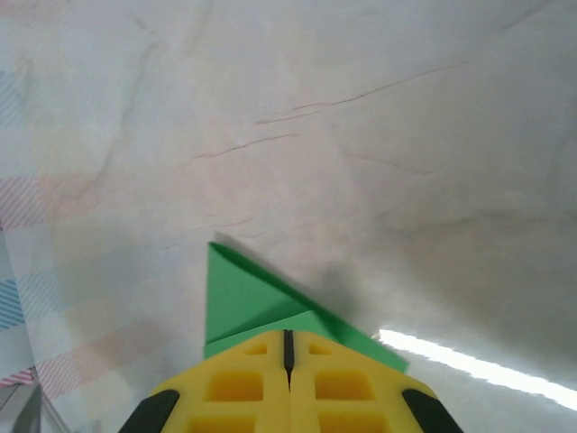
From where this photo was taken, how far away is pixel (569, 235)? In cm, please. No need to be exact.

Around 8 cm.

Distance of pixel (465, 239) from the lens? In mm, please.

I'd estimate 91 mm.

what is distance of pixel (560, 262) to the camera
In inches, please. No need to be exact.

It's about 3 in away.

